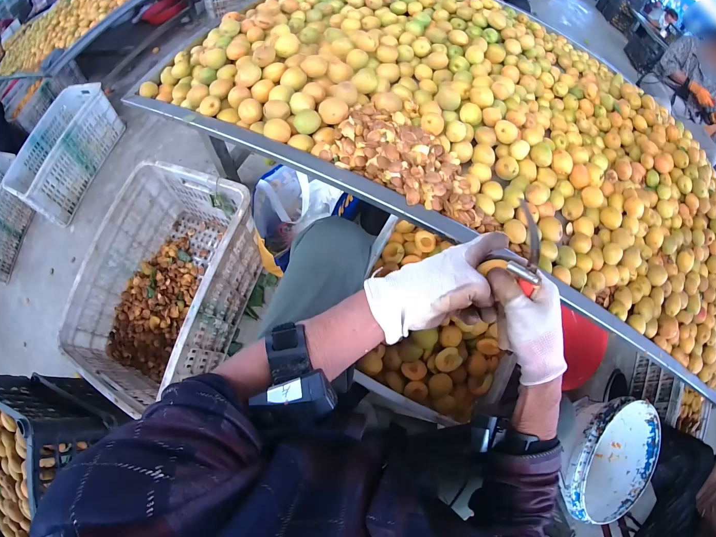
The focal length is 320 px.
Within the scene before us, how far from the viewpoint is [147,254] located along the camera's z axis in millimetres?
774

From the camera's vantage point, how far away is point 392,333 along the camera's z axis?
10.95 inches

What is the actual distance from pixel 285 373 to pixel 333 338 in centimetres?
5.2

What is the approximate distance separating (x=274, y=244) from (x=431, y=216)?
1.589 feet

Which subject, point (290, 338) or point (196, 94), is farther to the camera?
point (196, 94)

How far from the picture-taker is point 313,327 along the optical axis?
27.5 cm

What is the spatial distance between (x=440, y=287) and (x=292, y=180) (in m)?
0.643

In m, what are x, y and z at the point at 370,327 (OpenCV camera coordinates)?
(0.011, 0.051, 0.273)

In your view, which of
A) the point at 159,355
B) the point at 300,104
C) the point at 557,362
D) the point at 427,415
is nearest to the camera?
the point at 557,362

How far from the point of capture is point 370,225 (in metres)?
0.886

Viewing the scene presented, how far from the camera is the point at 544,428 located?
0.242 metres

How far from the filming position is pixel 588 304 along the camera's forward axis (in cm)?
41.2

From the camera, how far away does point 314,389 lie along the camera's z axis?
0.747 feet

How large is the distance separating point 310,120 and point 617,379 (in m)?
1.192

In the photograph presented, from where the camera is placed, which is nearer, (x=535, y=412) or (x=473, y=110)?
(x=535, y=412)

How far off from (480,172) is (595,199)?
0.804ft

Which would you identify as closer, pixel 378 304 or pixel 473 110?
pixel 378 304

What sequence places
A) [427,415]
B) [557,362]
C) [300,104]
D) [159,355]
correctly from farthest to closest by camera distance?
[159,355] > [427,415] > [300,104] > [557,362]

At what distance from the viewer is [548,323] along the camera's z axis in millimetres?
259

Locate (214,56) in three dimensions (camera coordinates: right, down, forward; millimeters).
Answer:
(-277, -405, 457)

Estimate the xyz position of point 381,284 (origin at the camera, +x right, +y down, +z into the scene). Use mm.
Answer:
(20, 14, 270)

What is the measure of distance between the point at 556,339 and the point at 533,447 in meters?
0.111

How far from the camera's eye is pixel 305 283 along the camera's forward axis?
0.397 m
